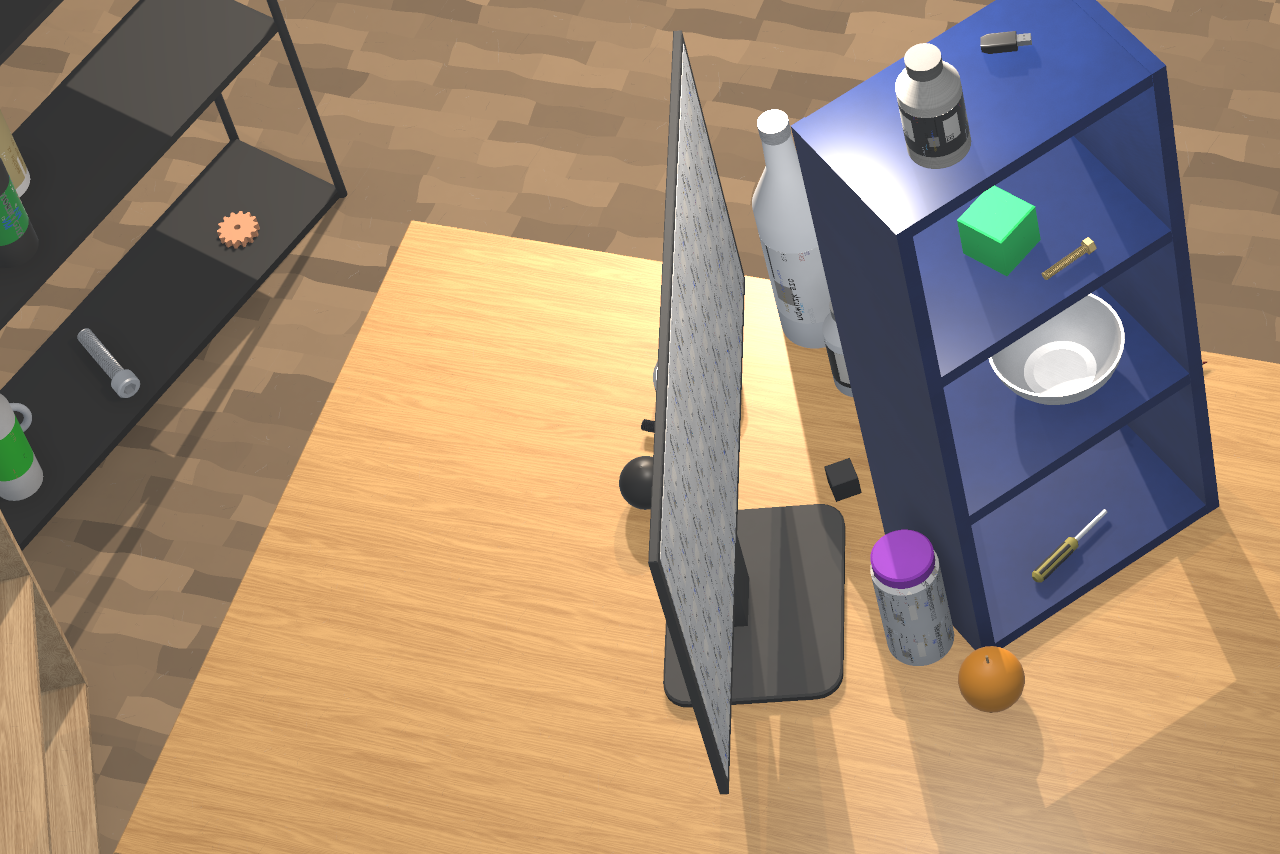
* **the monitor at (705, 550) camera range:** 3.70 metres.
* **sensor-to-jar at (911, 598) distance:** 3.84 metres.
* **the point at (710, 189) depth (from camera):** 3.89 metres.
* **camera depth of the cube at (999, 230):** 3.62 metres.
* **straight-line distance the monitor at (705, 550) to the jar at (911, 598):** 0.24 metres.
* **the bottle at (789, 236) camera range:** 4.05 metres.
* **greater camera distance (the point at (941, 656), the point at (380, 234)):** The point at (380, 234).
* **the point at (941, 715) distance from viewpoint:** 3.90 metres.
